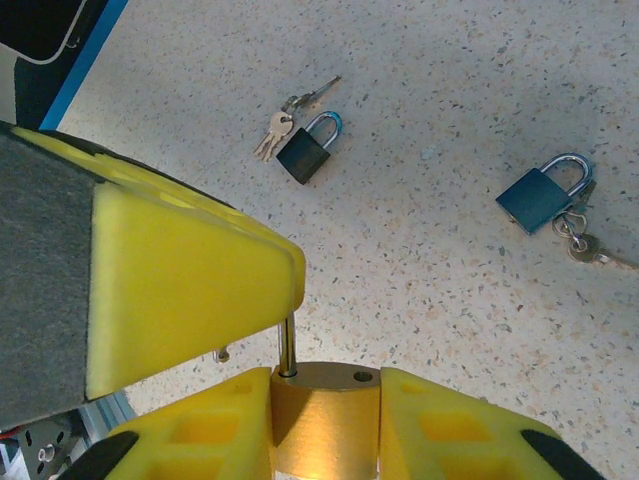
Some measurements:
Input: Were both items moved onto the same ray from the camera without changing their distances, which would be the occluded one, the dark padlock at x=535, y=199 or the brass padlock at x=324, y=402?
Output: the dark padlock
Input: Which would a lidar pulse from the camera bounce back from later: the dark padlock at x=535, y=199 or the silver key at x=281, y=127?
Output: the silver key
Input: A vertical line sweeps across the photo from right to left. Which does it reach last, the brass padlock at x=324, y=402 or the dark padlock at x=535, y=199?
Output: the brass padlock
Input: To pan the camera from the brass padlock at x=324, y=402 toward the dark padlock at x=535, y=199, which way should it turn, left or right?
Output: right
Input: In a depth map where nearer surfaces are rendered brighter, which of the brass padlock at x=324, y=402 or the silver key at x=281, y=127 would appear darker?
Output: the silver key
